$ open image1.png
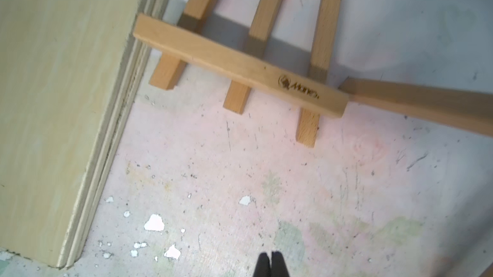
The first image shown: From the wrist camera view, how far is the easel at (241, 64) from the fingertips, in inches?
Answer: ~5.7 in
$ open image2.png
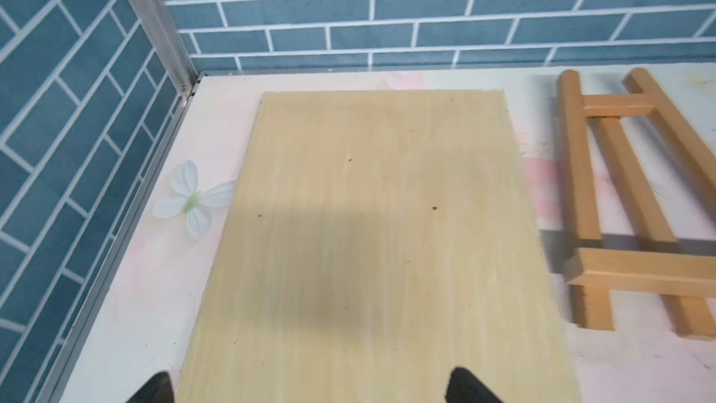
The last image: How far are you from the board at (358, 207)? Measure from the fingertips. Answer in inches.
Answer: ~9.7 in
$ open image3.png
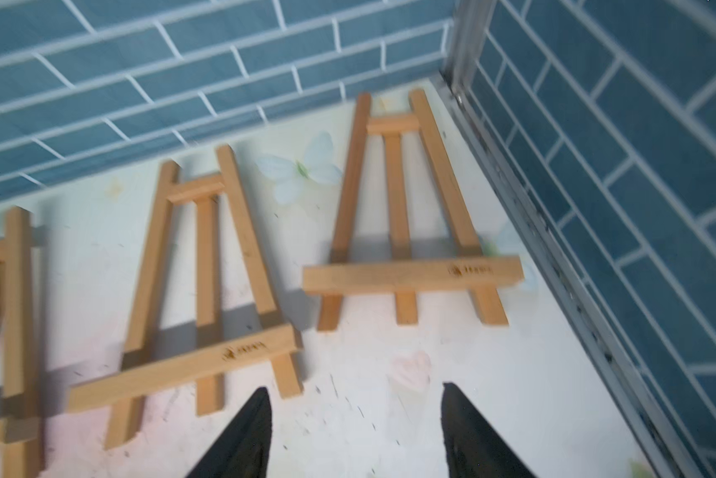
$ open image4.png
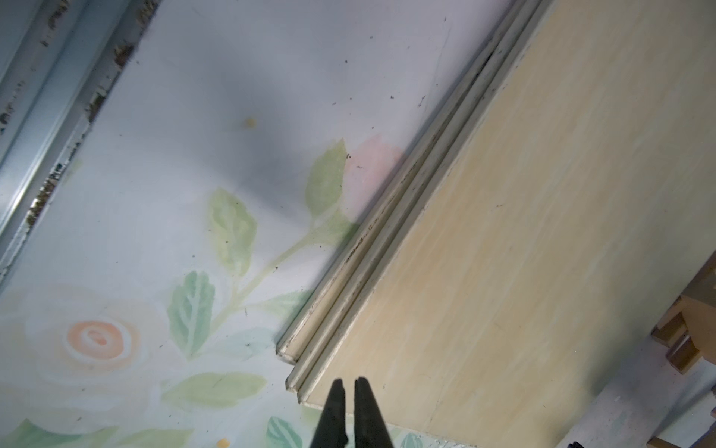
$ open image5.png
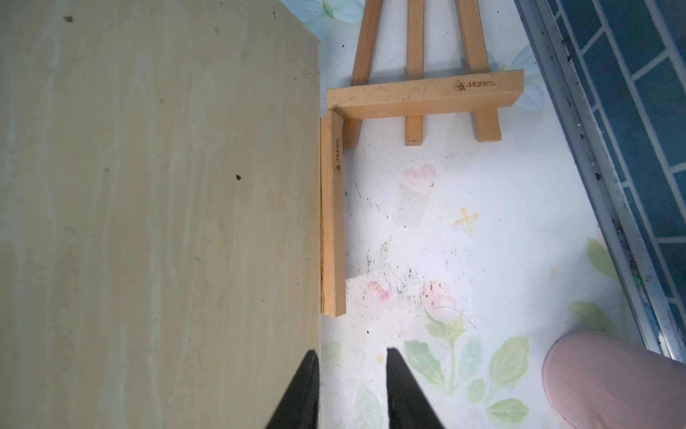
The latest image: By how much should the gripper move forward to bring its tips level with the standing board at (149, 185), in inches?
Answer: ~2.6 in
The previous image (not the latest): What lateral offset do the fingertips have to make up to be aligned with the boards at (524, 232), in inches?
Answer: 4.6 in to the right
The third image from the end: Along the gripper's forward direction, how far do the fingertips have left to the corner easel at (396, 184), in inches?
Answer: ~10.3 in
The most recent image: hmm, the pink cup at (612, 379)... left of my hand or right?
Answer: right
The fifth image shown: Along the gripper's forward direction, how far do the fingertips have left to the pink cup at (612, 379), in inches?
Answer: ~2.1 in
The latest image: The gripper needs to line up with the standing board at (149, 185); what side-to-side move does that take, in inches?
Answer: 4.4 in to the left
